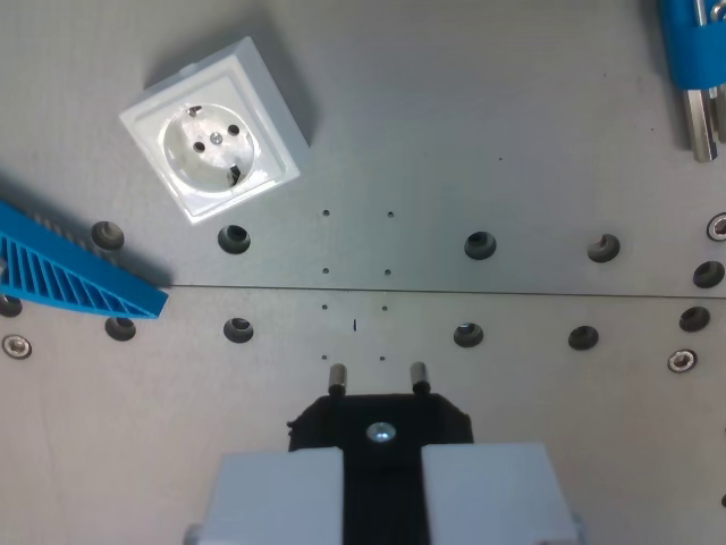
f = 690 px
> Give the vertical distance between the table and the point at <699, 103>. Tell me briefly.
Its height is 1.8 centimeters.
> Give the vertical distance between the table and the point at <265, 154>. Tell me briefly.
Its height is 4.9 centimeters.
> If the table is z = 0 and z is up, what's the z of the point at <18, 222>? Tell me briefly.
It's 1.8 centimeters up.
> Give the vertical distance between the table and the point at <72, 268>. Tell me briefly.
It's 3.0 centimeters up.
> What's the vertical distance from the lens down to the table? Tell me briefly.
It's 34.4 centimeters up.
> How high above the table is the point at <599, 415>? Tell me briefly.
Its height is 0.0 centimeters.
